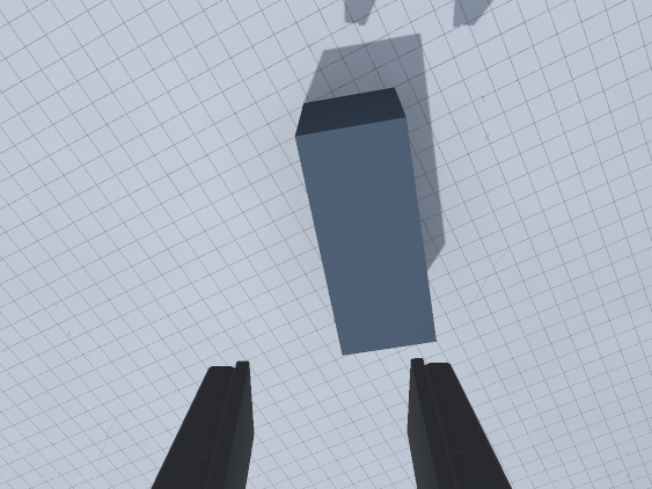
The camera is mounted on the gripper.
Which object has the greater depth, the point at 356,262 or the point at 642,293?
point at 642,293
Are the camera and the block at 367,219 separated by more than 40 centimetres? (yes/no)
no
At what distance from the camera does the point at 350,286 appear? Give it in centimetres. Digits only.
20
